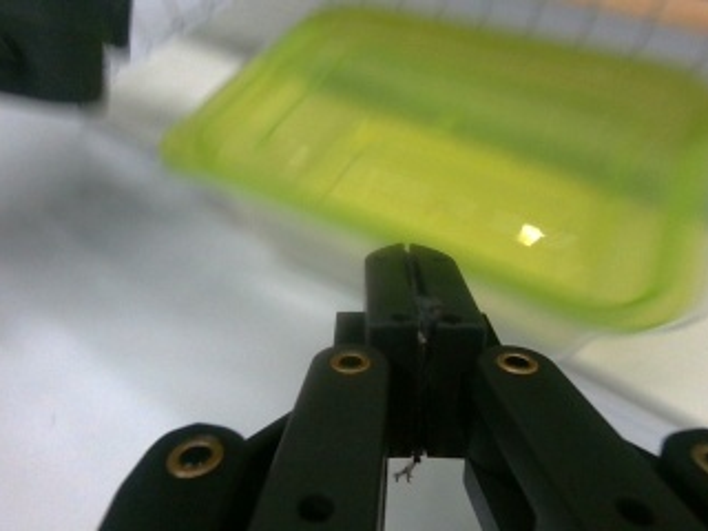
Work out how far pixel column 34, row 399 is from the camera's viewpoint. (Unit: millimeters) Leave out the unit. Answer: 179
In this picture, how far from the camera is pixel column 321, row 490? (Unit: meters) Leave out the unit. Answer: 0.05
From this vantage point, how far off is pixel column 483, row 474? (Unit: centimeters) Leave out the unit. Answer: 7
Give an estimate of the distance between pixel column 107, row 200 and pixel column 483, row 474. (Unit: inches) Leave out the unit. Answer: 9
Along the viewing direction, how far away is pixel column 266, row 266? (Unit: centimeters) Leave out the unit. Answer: 21
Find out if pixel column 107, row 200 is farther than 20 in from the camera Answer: No.
